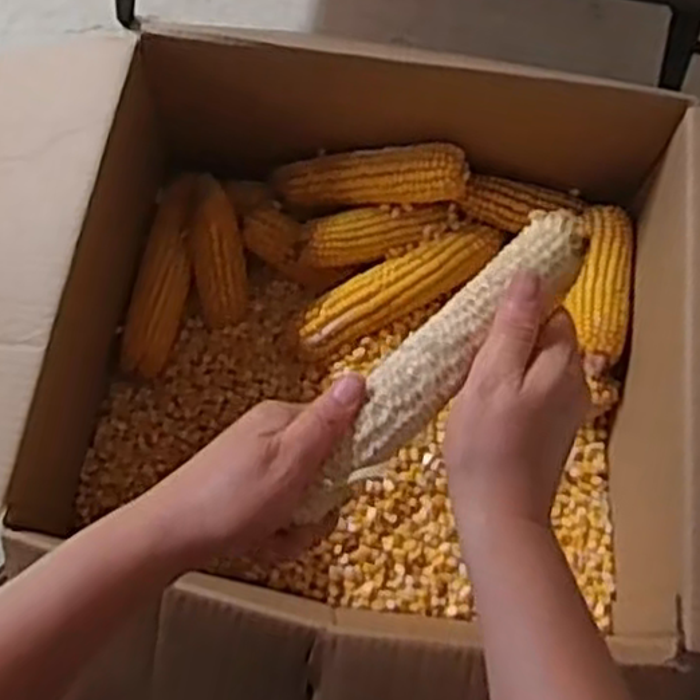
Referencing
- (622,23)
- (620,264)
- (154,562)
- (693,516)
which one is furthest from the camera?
(622,23)

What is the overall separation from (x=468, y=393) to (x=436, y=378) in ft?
0.054

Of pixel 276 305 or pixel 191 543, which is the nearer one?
pixel 191 543

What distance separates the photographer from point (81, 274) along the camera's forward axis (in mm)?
692

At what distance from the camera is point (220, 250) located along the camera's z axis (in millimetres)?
879

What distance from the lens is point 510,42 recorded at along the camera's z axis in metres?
1.099

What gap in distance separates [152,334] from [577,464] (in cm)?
40.1

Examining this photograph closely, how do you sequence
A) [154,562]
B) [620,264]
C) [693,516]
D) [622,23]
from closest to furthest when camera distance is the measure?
[154,562] < [693,516] < [620,264] < [622,23]

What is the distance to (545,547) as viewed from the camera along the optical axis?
1.424 feet

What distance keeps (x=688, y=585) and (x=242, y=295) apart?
0.455 meters

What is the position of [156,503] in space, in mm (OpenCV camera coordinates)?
(-87, 68, 420)

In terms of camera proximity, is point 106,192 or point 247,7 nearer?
point 106,192

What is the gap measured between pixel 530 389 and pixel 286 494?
121 millimetres

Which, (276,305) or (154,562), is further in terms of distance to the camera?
(276,305)

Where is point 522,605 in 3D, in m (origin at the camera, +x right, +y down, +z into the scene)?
(0.072, 0.106, 0.415)

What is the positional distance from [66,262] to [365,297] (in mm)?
271

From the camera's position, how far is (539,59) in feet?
3.607

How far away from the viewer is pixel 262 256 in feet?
2.979

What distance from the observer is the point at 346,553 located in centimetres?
81.4

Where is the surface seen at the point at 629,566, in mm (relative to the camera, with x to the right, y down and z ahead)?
(226, 174, 807)

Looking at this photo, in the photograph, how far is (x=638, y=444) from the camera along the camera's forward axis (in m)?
0.824

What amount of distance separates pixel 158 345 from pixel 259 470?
1.541 ft

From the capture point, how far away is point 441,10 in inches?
43.06
